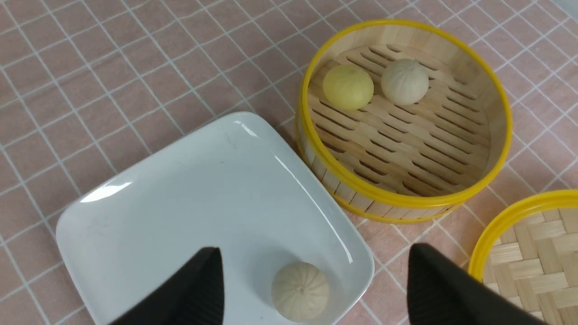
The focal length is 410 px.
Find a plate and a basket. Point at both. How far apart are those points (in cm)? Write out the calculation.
Plate: at (226, 192), depth ≈ 44.0 cm
Basket: at (402, 160), depth ≈ 44.6 cm
Offset across the image ≈ 19.4 cm
Depth offset = 44.6 − 44.0 = 0.6 cm
Total distance = √(offset across the image² + depth offset²) = √(19.4² + 0.6²) = 19.4 cm
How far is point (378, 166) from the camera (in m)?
0.443
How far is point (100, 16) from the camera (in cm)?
53.3
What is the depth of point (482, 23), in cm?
57.8
